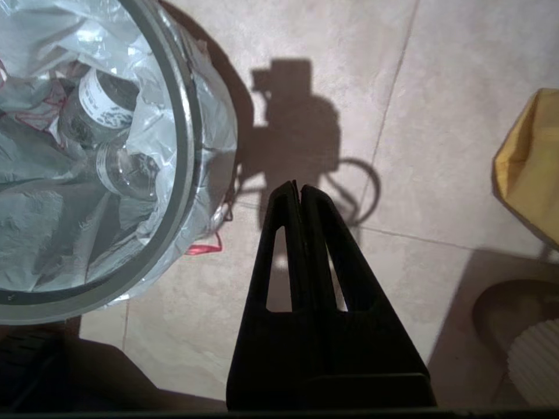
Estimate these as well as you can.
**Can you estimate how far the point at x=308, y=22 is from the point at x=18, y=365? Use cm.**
57.7 cm

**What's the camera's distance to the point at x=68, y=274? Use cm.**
27.4 cm

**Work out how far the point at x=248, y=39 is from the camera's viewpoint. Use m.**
0.464 m

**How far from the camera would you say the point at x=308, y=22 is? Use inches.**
18.0 in

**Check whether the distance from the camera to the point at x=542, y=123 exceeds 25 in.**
No

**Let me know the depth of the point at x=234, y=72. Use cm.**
47.6 cm

